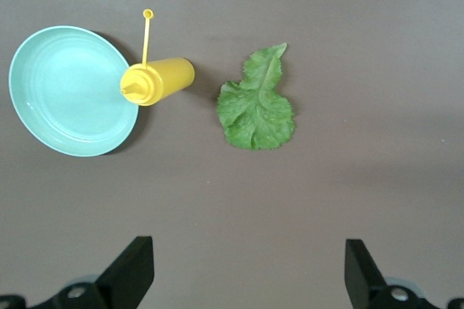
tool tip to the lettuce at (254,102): 34.9 cm
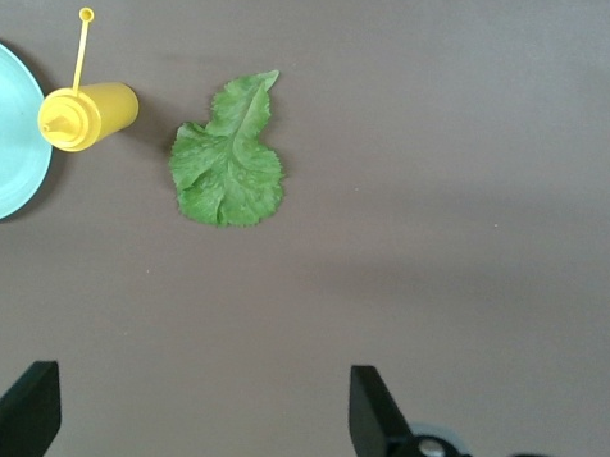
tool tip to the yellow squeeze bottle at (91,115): 25.9 cm
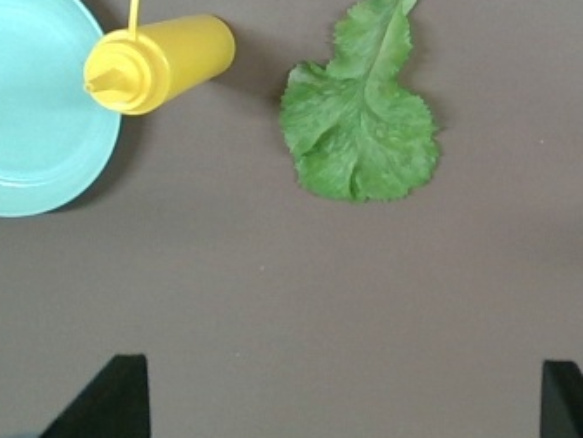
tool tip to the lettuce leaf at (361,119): 34.7 cm
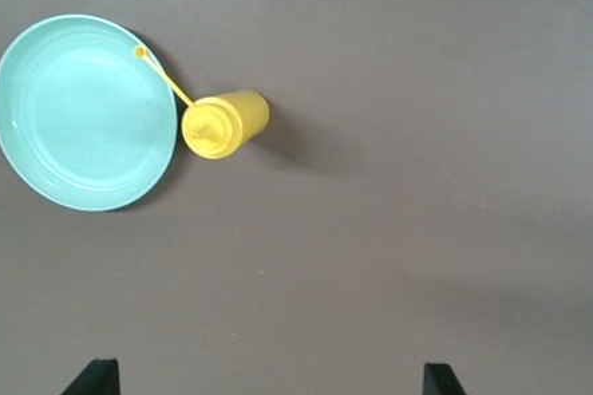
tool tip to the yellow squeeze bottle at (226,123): 26.1 cm
